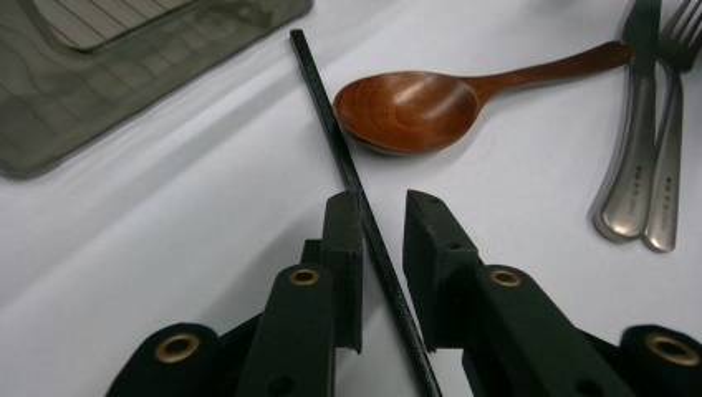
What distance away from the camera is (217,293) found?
0.111 meters

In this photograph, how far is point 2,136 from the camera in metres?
0.103

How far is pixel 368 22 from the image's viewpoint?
0.607ft

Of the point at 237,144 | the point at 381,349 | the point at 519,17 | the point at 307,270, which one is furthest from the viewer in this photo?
the point at 519,17

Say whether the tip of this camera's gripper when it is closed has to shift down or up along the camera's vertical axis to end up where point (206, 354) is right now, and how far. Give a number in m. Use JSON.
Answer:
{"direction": "down", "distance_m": 0.017}

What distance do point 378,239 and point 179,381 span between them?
3.28 inches

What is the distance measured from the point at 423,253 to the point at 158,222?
8.9 centimetres

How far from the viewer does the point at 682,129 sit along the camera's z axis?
180 millimetres

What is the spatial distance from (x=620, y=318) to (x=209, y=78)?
18.3 centimetres

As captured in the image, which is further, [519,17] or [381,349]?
[519,17]

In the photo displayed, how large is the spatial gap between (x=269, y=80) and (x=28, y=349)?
0.399 ft

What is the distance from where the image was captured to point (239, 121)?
14.3 centimetres

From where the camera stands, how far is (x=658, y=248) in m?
0.141

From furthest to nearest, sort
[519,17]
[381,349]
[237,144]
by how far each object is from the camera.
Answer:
1. [519,17]
2. [237,144]
3. [381,349]

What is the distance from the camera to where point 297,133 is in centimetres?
14.5

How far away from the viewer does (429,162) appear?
0.148 meters

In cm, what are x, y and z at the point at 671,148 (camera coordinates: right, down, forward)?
(15.0, -2.4, 16.7)

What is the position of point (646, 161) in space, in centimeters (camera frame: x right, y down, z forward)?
(13.1, -1.7, 15.8)

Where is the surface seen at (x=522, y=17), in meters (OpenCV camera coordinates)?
(0.100, -0.106, 0.208)

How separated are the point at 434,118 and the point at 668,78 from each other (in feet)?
0.502

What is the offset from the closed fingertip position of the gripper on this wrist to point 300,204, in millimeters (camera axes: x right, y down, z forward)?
(-28, -5, 17)

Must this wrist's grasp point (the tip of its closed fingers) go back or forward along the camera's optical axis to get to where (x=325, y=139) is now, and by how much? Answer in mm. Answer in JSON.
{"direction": "forward", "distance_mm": 32}

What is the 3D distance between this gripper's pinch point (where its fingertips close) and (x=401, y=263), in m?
0.020

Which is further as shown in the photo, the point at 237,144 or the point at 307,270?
the point at 237,144

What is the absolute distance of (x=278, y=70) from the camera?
16.0cm

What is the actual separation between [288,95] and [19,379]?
12.5 cm

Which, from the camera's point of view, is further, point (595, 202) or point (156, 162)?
point (595, 202)
